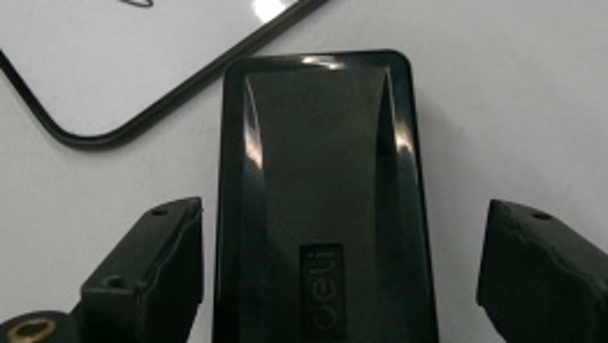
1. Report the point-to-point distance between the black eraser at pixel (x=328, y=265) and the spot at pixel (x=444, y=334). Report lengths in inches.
2 inches
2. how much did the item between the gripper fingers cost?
I can't tell its price from the photo.
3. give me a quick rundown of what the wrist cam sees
A glossy black rectangular object marked "deli" sits on a pale surface between two dark gripper fingers. Behind it at the upper left is part of a white panel with a black rim and rounded corner. There's a bit of dark marking on the panel near the top edge.
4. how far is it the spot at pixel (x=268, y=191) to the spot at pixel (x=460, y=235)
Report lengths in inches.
3 inches
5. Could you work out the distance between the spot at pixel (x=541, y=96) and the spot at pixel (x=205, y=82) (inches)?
4 inches
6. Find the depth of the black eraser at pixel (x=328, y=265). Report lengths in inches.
4 inches
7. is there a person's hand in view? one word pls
No
